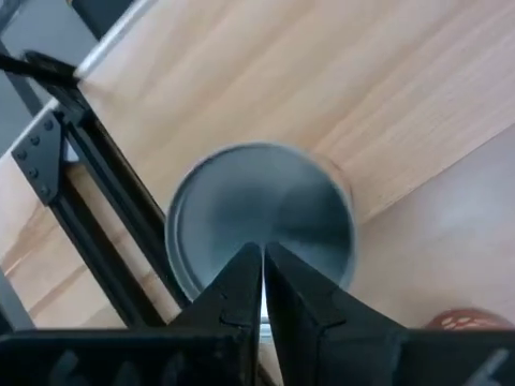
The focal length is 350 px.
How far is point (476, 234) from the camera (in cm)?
22.1
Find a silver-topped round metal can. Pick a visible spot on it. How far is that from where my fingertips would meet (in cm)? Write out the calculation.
Where the fingertips would meet: pixel (262, 257), depth ~ 11.0 cm
Silver-topped round metal can: pixel (260, 227), depth ~ 12.5 cm
Ahead = object depth - fingertip depth = 12.5 - 11.0 = 1.5 cm
Right of the fingertips ~ 0.1 cm
Down from the fingertips ~ -0.8 cm
Distance = sqrt(ahead**2 + right**2 + down**2) = sqrt(1.5**2 + 0.1**2 + (-0.8)**2) = 1.7 cm
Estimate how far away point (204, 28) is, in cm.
22.2
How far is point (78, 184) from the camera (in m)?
0.313
